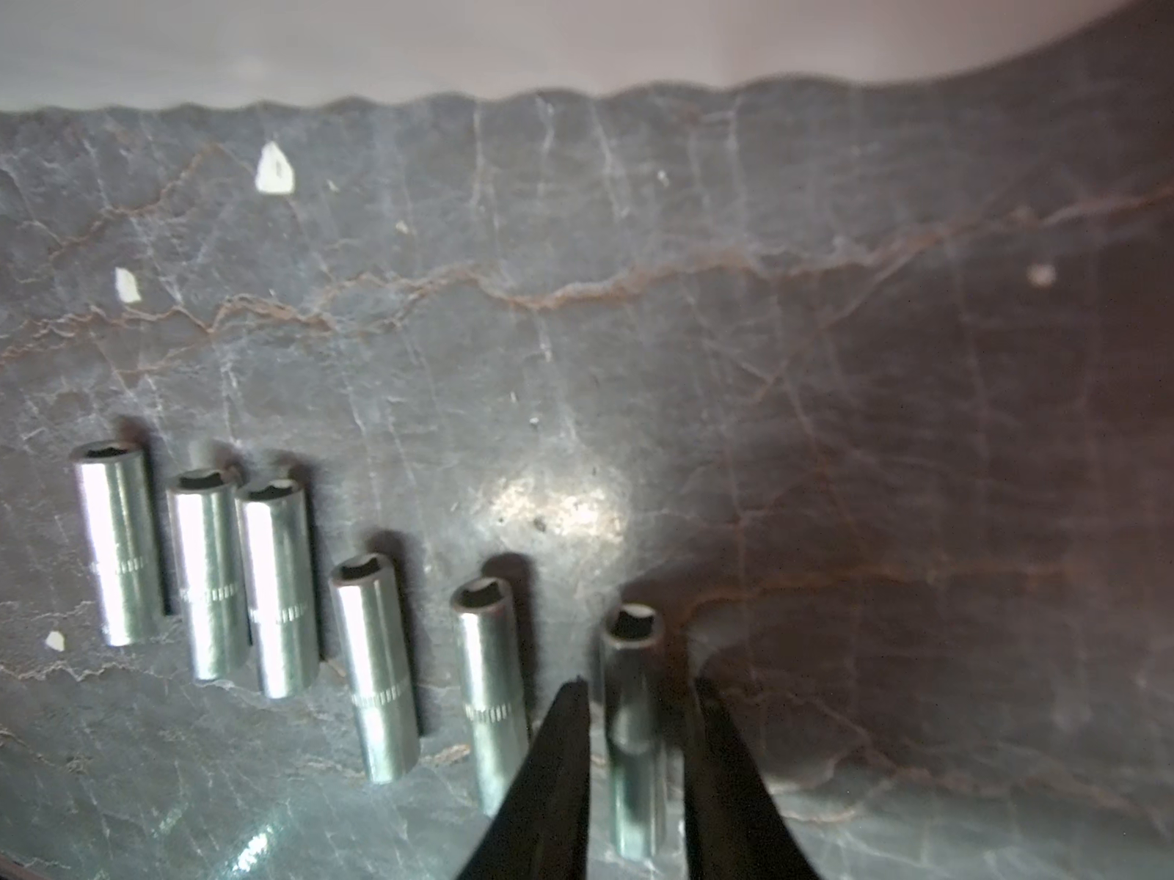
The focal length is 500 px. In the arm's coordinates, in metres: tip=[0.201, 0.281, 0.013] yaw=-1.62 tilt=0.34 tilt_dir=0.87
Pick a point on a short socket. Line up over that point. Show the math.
Short socket: at (200, 490)
Spot straight below the gripper: (632, 715)
Offset right in the picture ≈ -0.092 m
Offset up in the picture ≈ 0.035 m
Picture right, in the arm's axes = (cos(yaw), sin(yaw)) = (cos(-1.62), sin(-1.62)) = (-0.049, -0.999)
Picture up, in the arm's axes = (-sin(yaw), cos(yaw)) = (0.999, -0.049)
Move = offset right × picture right + offset up × picture up = -0.092 × (-0.049, -0.999) + 0.035 × (0.999, -0.049) = (0.039, 0.090) m
Goal = tip + move = (0.201, 0.281) + (0.039, 0.090) = (0.240, 0.371) m
Distance to move = √(0.039² + 0.090²) = 0.098 m
Lined up already (within 0.02 m)? 0.098 ≥ 0.02, so no
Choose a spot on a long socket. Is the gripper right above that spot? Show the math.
Long socket: at (112, 474)
Spot straight below the gripper: (632, 715)
Offset right in the picture ≈ -0.120 m
Offset up in the picture ≈ 0.035 m
Picture right, in the arm's axes = (cos(yaw), sin(yaw)) = (cos(-1.62), sin(-1.62)) = (-0.049, -0.999)
Picture up, in the arm's axes = (-sin(yaw), cos(yaw)) = (0.999, -0.049)
Move = offset right × picture right + offset up × picture up = -0.120 × (-0.049, -0.999) + 0.035 × (0.999, -0.049) = (0.041, 0.118) m
Goal = tip + move = (0.201, 0.281) + (0.041, 0.118) = (0.242, 0.399) m
Distance to move = √(0.041² + 0.118²) = 0.125 m
Lined up (within 0.02 m)? 0.125 ≥ 0.02, so no
